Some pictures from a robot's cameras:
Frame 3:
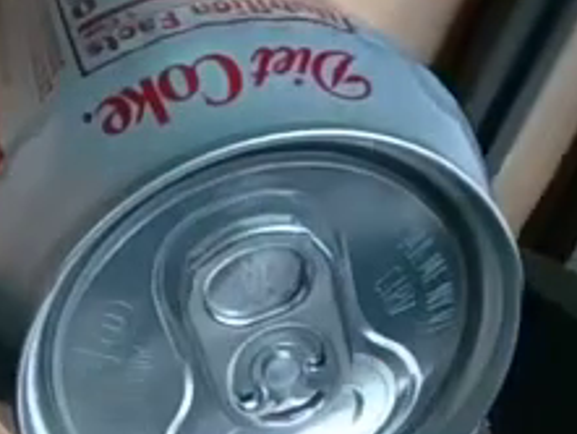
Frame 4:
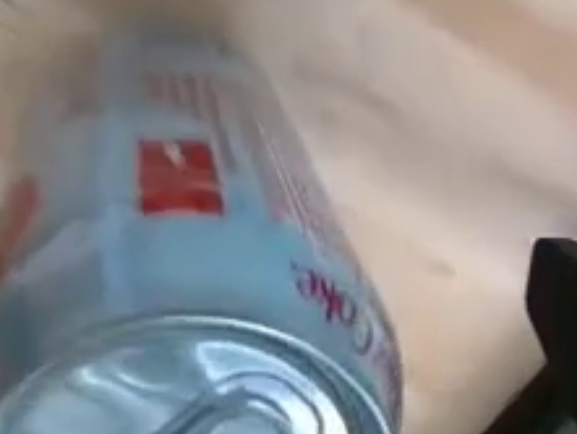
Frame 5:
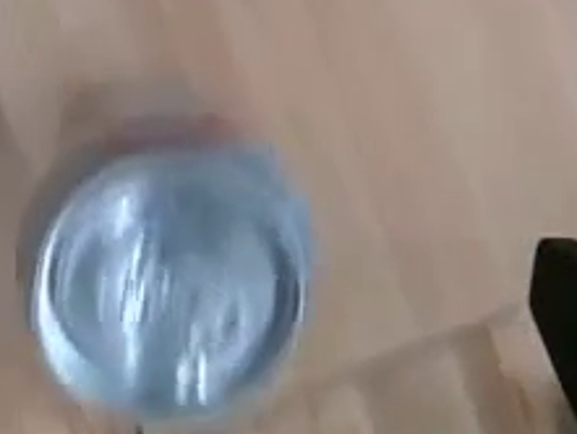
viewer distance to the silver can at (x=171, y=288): 171 millimeters
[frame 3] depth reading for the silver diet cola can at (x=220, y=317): 87 millimeters
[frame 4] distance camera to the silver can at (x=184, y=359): 102 millimeters
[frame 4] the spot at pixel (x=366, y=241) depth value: 242 millimeters
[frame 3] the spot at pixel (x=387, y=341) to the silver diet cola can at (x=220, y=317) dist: 19 millimeters
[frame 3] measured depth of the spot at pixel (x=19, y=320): 78 millimeters
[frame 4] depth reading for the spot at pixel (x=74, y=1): 196 millimeters
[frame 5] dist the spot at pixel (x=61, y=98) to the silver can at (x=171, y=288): 129 millimeters
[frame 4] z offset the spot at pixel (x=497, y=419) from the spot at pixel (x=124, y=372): 178 millimeters
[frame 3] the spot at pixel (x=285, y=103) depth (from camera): 78 millimeters
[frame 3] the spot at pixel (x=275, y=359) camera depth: 92 millimeters
